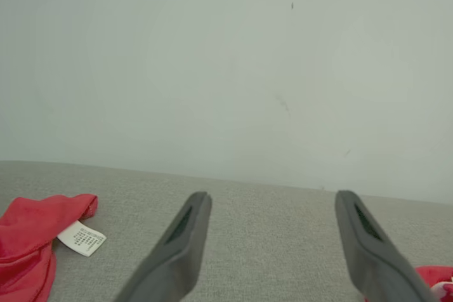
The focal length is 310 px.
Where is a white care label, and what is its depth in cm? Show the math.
Location: (83, 239)
Edge pixels: (65, 229), (97, 247)
Size in the image = sqrt((97 - 65)**2 + (247 - 229)**2) = 37 px
Physical size ~ 3.0 cm
Distance = focal length * physical size / size in the image = 310 * 3.0 / 37 = 25.1 cm
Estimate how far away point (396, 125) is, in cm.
64.8
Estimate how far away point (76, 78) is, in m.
0.523
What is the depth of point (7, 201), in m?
0.299
